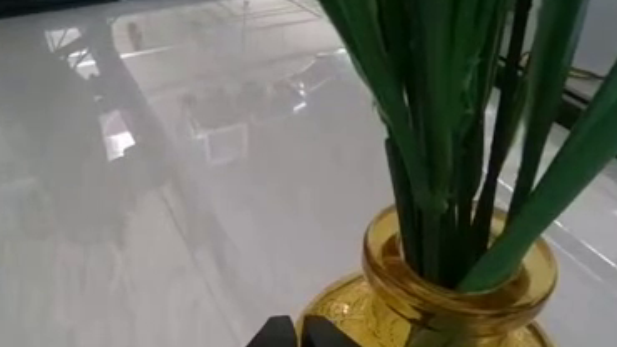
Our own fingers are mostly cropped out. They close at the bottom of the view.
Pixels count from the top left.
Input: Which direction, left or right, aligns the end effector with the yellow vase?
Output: right
